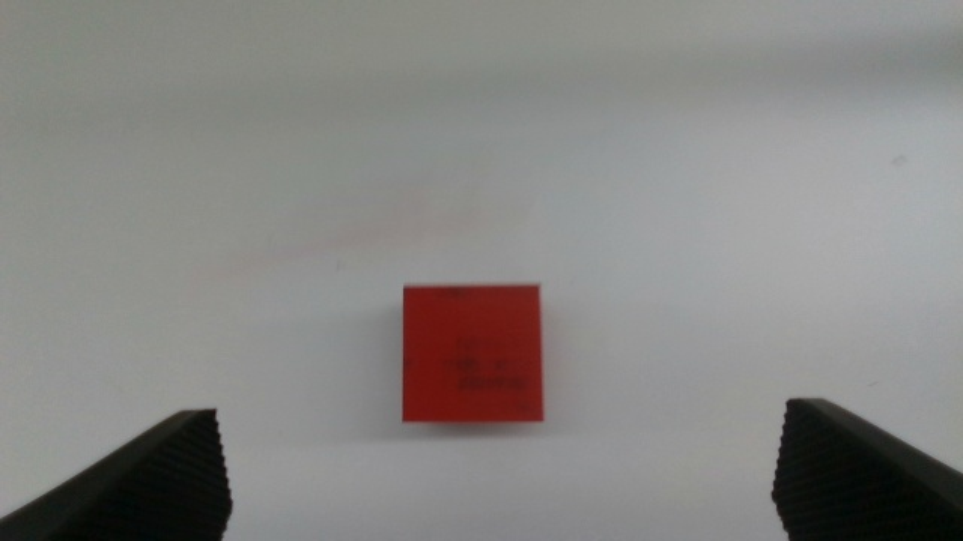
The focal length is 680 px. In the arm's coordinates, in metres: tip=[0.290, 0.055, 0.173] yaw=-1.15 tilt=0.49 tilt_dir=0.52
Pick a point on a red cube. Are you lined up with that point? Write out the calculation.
Red cube: pixel (473, 353)
Where the gripper would land: (518, 400)
Gap right in the image: about -0.017 m
Gap up in the image: about 0.018 m
Image right, in the arm's axes = (cos(yaw), sin(yaw)) = (cos(-1.15), sin(-1.15)) = (0.408, -0.913)
Image up, in the arm's axes = (-sin(yaw), cos(yaw)) = (0.913, 0.408)
Move = gap right * image right + gap up * image up = -0.017 * (0.408, -0.913) + 0.018 * (0.913, 0.408) = (0.009, 0.023) m
Goal = tip + move = (0.290, 0.055) + (0.009, 0.023) = (0.299, 0.078) m
Distance to move = sqrt(0.009^2 + 0.023^2) = 0.025 m
Lined up (within 0.02 m)? 0.025 >= 0.02, so no
